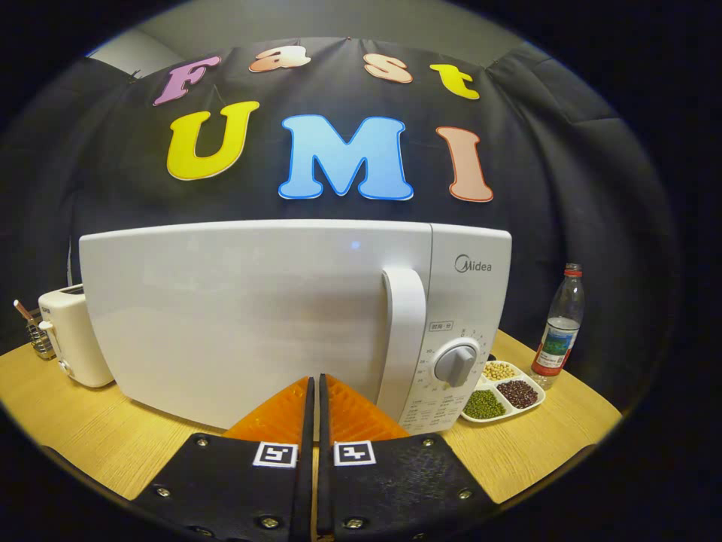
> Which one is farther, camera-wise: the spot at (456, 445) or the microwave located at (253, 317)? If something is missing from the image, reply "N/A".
The spot at (456, 445).
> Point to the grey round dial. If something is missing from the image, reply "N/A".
(455, 362)
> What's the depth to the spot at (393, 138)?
596 mm.
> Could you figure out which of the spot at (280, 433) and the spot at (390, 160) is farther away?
The spot at (390, 160).
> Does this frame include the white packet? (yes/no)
No.
